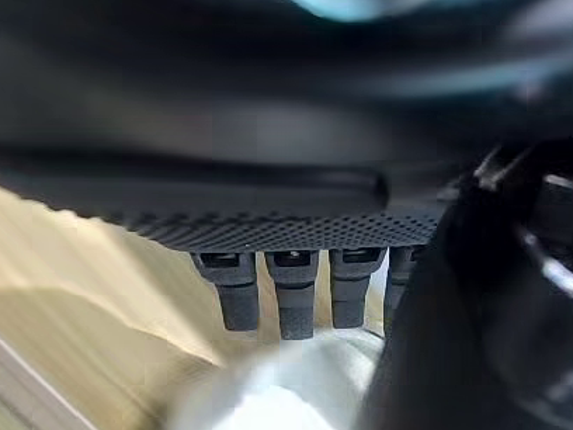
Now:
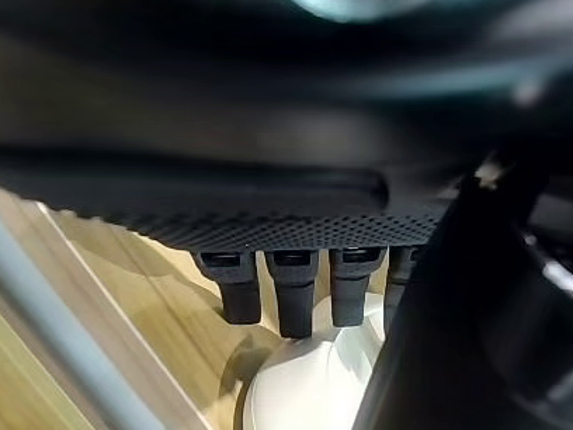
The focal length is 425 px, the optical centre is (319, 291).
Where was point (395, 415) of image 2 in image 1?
on the gripper
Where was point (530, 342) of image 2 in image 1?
on the gripper
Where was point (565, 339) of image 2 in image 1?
on the gripper
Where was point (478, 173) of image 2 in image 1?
on the gripper
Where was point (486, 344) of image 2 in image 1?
on the gripper
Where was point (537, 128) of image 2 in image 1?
on the gripper
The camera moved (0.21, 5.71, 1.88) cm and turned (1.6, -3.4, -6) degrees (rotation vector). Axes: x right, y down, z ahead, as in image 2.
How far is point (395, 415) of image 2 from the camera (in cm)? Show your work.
Same point in image 1: it moves with the camera, so can't triangulate
Depth by eye ≈ 6.2 cm
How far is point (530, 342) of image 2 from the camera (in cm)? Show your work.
Same point in image 1: it moves with the camera, so can't triangulate
Depth by eye ≈ 5.0 cm
